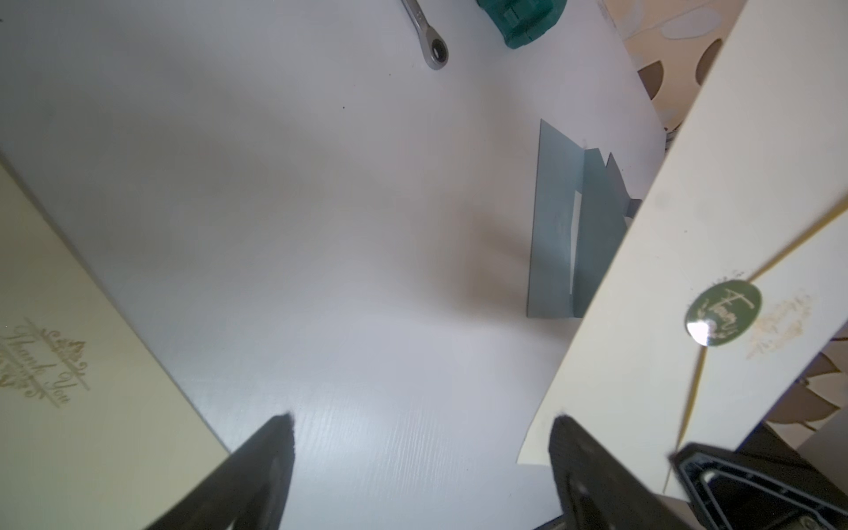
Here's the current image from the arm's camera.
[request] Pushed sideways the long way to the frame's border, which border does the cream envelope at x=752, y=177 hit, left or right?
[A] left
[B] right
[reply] [A]
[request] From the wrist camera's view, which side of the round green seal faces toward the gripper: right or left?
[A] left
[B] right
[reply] [A]
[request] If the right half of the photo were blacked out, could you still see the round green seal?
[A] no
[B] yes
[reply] [A]
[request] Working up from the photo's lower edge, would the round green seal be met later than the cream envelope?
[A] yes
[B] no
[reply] [B]
